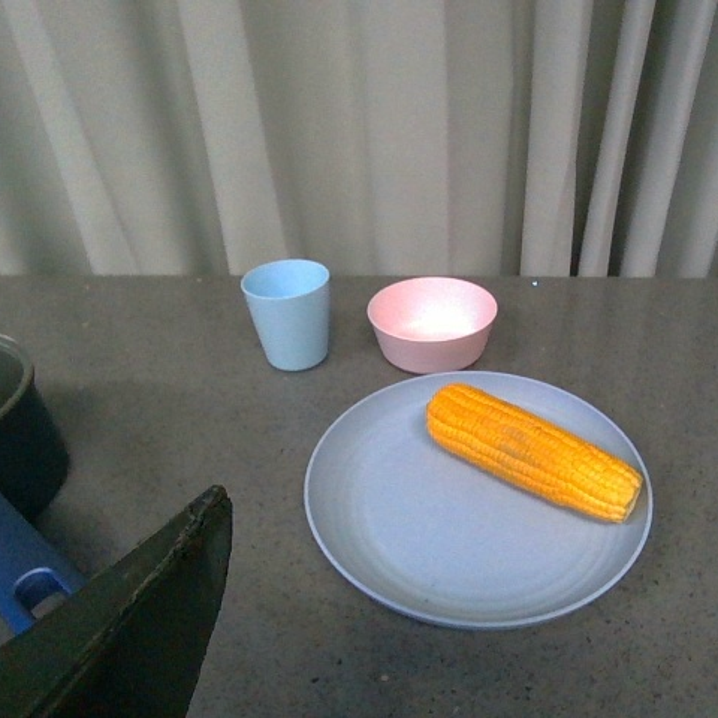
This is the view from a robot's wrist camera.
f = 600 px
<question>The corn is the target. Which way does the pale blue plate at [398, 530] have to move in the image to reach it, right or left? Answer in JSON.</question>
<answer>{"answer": "right"}</answer>
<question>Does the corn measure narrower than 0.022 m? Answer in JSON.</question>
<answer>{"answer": false}</answer>
